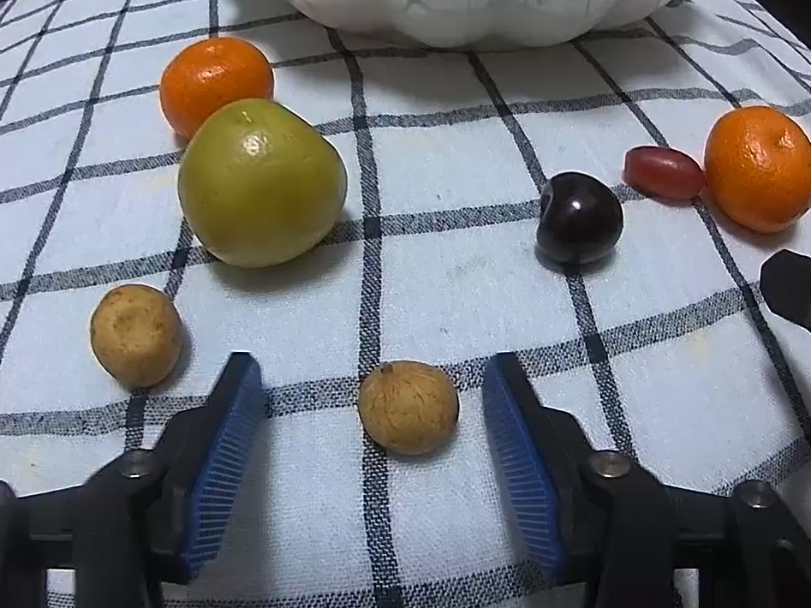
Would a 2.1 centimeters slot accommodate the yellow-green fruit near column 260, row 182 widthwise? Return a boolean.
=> false
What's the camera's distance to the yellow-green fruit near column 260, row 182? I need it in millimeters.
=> 129 millimeters
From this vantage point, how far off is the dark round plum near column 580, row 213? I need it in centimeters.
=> 14.1 centimeters
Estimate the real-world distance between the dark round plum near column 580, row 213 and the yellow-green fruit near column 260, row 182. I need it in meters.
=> 0.088 meters
